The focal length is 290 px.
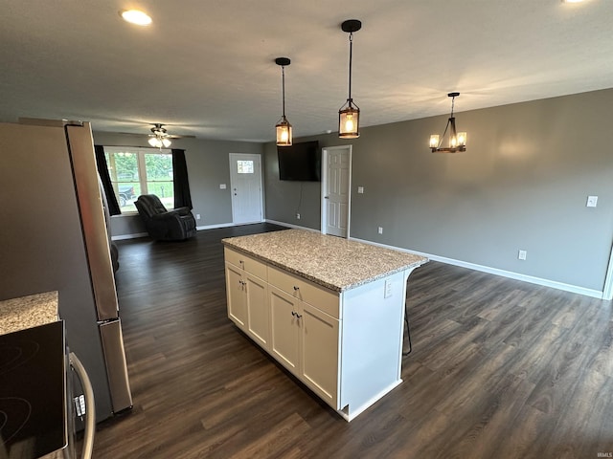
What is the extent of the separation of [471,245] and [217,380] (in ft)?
12.9

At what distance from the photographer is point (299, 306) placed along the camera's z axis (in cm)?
187

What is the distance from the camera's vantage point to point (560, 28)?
5.94 ft

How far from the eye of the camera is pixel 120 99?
3.43m

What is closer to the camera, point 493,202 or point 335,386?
point 335,386

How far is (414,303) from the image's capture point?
332 cm

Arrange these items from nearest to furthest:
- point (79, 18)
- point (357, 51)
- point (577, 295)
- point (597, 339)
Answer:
point (79, 18) < point (357, 51) < point (597, 339) < point (577, 295)

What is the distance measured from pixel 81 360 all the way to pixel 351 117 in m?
2.17

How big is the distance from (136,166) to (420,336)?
6643 millimetres

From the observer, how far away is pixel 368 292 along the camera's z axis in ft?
5.66

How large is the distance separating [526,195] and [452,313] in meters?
1.98

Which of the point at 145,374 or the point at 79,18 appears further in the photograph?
the point at 145,374

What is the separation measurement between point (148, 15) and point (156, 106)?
2.41m

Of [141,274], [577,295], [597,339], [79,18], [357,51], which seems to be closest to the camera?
[79,18]

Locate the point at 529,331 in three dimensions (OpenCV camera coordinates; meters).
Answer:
(2.08, 0.95, 2.75)

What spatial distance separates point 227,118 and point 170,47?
2610 millimetres

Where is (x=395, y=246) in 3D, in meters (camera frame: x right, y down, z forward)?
(1.64, 0.31, 5.43)

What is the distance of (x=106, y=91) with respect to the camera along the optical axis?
3.08 m

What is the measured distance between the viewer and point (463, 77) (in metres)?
2.74

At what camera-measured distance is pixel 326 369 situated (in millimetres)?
1765

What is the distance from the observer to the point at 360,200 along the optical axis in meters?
5.89

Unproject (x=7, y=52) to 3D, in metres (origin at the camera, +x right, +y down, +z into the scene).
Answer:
(-2.12, -1.26, 2.08)

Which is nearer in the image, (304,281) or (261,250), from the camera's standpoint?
(304,281)
